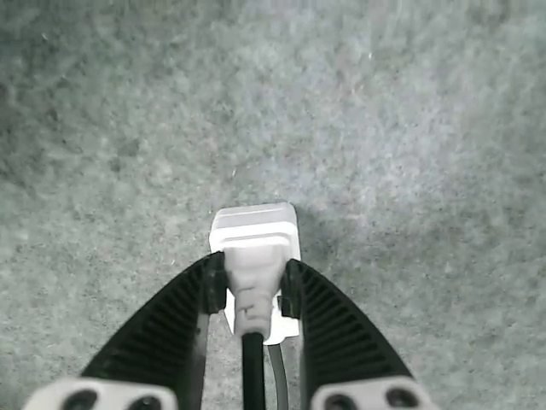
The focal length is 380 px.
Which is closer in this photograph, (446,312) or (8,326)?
(446,312)

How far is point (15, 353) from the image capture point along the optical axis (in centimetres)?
17.0

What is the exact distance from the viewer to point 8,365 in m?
0.175

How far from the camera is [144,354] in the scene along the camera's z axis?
8.4 centimetres

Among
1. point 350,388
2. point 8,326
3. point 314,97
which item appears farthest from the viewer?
point 8,326

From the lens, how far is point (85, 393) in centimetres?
7.1

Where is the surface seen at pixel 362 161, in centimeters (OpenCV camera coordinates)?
(2.3, -1.2, 10.7)

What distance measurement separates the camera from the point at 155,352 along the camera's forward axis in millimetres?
86

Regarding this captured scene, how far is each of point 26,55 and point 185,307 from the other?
0.078m

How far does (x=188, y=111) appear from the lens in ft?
0.342

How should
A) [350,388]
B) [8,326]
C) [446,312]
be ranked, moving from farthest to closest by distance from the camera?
[8,326] → [446,312] → [350,388]

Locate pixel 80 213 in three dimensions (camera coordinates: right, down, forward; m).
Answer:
(-0.065, 0.003, 0.126)

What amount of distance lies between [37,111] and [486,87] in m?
0.120

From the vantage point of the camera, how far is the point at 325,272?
12.9cm

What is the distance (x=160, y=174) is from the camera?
0.379 ft

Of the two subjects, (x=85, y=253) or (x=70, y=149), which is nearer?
(x=70, y=149)

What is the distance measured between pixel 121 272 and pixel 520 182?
0.131m

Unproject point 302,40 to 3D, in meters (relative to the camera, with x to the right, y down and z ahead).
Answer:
(0.005, -0.039, 0.092)

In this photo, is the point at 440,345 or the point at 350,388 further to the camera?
the point at 440,345

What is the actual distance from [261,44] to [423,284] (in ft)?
0.296

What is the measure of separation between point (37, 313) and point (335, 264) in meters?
0.121

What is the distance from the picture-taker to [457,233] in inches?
4.60

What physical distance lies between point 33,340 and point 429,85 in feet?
0.589
